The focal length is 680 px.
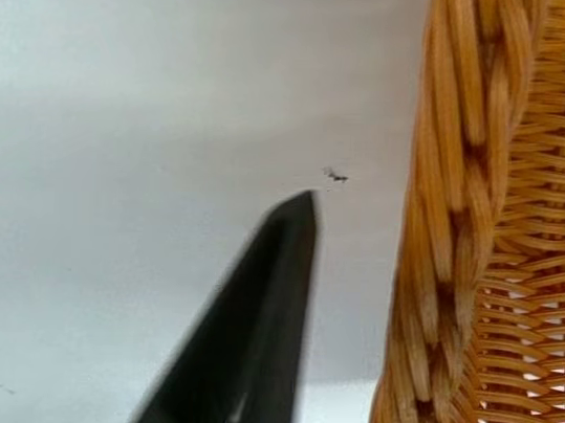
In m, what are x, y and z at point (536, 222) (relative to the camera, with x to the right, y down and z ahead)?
(0.073, 0.003, 0.187)

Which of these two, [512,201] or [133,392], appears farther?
[133,392]

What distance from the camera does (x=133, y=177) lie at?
7.38 inches

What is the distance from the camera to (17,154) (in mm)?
182

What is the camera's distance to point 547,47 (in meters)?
0.160

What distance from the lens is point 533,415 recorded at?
16.6 cm

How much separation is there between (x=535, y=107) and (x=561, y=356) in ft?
0.228

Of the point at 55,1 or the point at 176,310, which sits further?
the point at 176,310

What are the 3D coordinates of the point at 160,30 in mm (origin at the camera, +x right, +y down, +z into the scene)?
(-27, -42, 168)

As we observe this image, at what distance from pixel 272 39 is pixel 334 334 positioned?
97mm

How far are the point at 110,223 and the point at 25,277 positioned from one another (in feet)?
0.093

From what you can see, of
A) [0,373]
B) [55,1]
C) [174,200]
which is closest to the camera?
[55,1]

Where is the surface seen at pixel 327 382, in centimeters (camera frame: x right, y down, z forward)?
(1.6, 5.9, 23.1)

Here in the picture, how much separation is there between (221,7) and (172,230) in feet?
0.206

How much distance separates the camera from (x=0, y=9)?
0.165 meters

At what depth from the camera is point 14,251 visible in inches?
7.72

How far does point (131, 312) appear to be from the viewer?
0.209m

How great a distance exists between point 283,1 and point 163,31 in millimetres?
29

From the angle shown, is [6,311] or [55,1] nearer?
[55,1]

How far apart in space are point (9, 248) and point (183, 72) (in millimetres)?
67

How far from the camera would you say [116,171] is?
0.611 ft

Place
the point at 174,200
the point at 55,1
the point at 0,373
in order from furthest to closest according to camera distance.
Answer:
the point at 0,373
the point at 174,200
the point at 55,1

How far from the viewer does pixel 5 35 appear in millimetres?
168
